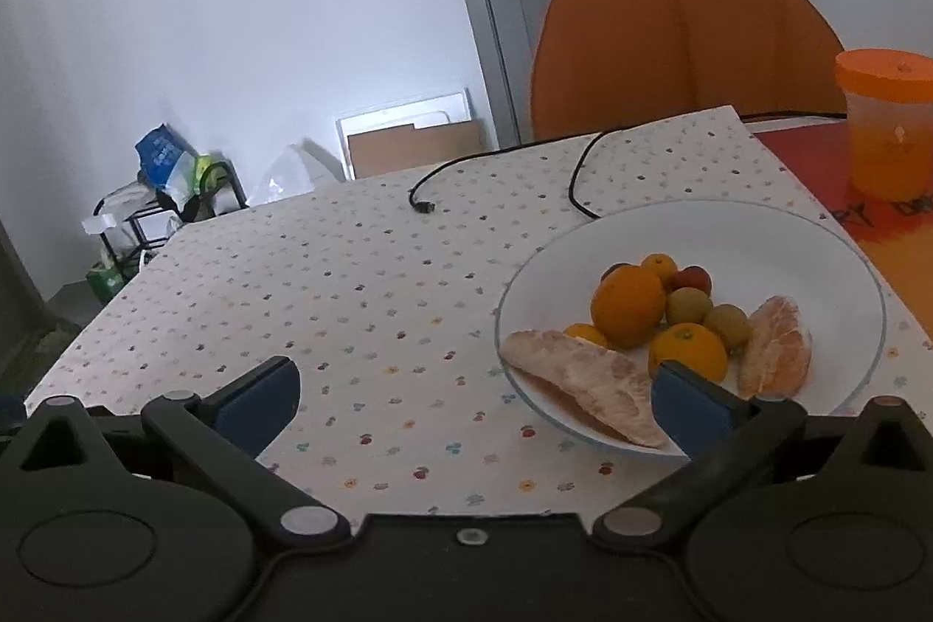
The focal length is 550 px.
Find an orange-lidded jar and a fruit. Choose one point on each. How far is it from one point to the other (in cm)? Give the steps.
Orange-lidded jar: at (897, 91), depth ~ 30.0 cm
Fruit: at (630, 297), depth ~ 27.5 cm
Offset across the image ~ 26.1 cm
Depth offset = 30.0 - 27.5 = 2.5 cm
Total distance = sqrt(offset across the image**2 + depth offset**2) = sqrt(26.1**2 + 2.5**2) = 26.2 cm
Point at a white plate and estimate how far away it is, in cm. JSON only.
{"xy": [757, 251], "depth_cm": 30.7}
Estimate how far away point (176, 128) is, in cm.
188.1
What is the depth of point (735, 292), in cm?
30.0
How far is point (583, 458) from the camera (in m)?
0.239
